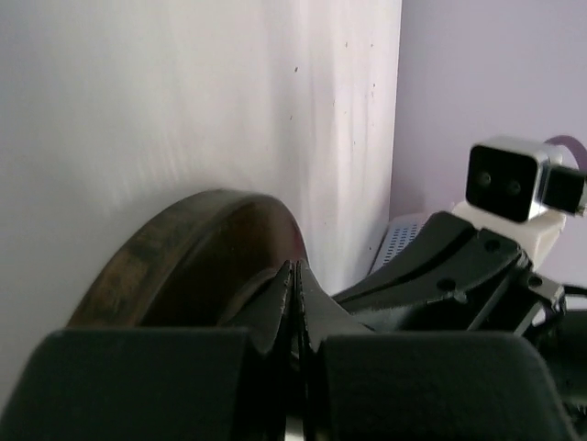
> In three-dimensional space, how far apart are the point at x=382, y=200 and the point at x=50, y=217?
Approximately 49.1 centimetres.
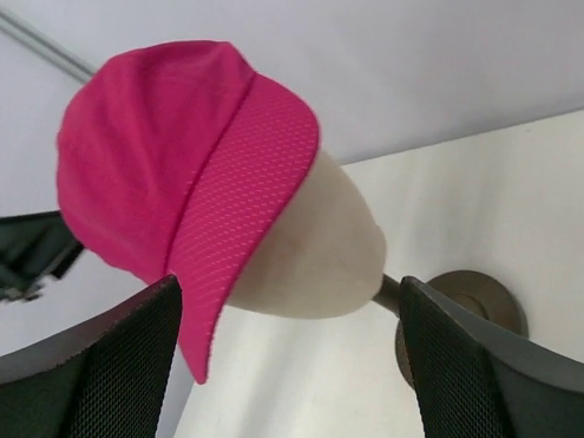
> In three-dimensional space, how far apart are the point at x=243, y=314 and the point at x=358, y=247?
Approximately 62.4 centimetres.
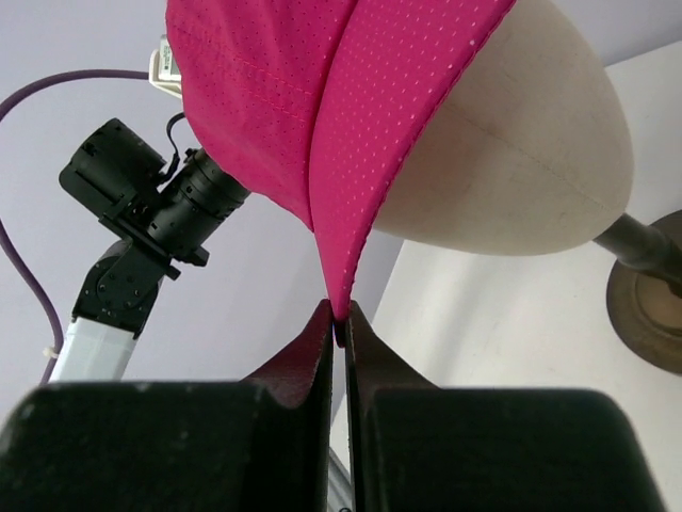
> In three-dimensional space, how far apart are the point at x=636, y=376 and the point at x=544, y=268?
Approximately 17.0 centimetres.
